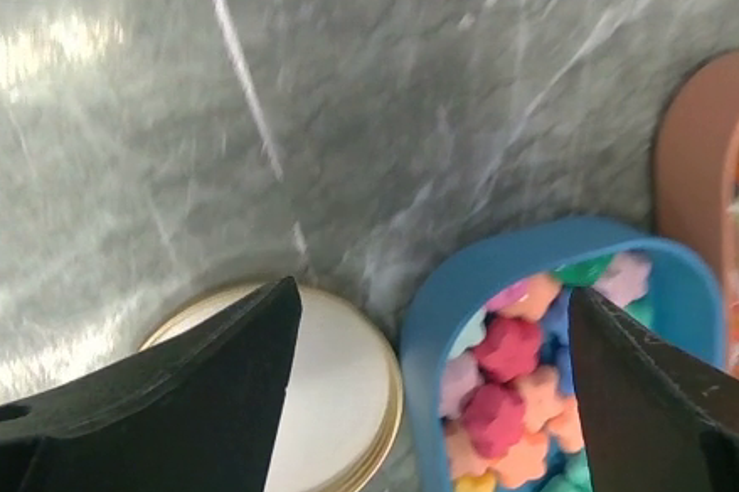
the blue tray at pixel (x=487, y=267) forward separation from the gripper tips along the gripper's axis = 0.035 meters
the blue tray lateral offset from jaws = 0.014 meters to the right
